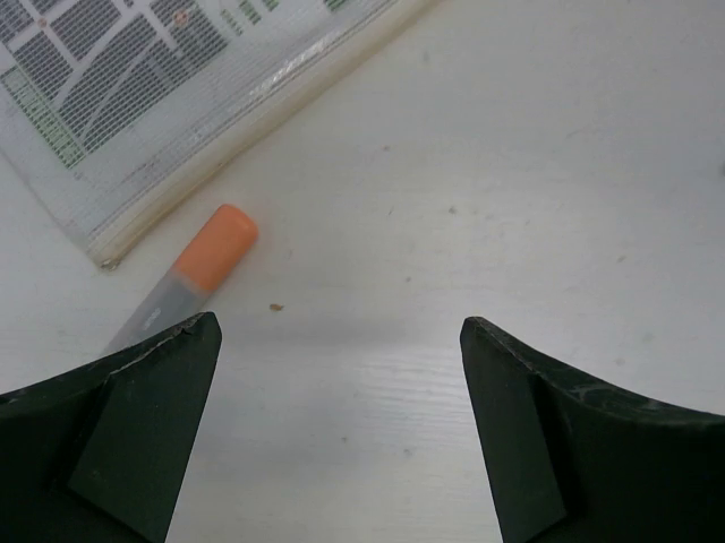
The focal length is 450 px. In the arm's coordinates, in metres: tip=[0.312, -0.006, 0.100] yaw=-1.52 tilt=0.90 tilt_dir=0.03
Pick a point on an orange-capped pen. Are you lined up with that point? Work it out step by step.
Orange-capped pen: at (214, 252)
Going straight down, the gripper lands at: (341, 310)
Offset right in the picture ≈ -0.062 m
Offset up in the picture ≈ 0.028 m
Picture right, in the arm's axes = (cos(yaw), sin(yaw)) = (cos(-1.52), sin(-1.52)) = (0.051, -0.999)
Picture up, in the arm's axes = (-sin(yaw), cos(yaw)) = (0.999, 0.051)
Move = offset right × picture right + offset up × picture up = -0.062 × (0.051, -0.999) + 0.028 × (0.999, 0.051) = (0.025, 0.063) m
Target = tip + move = (0.312, -0.006) + (0.025, 0.063) = (0.337, 0.057) m
Distance to move = √(0.025² + 0.063²) = 0.068 m
Lined up (within 0.02 m)? 0.068 ≥ 0.02, so no
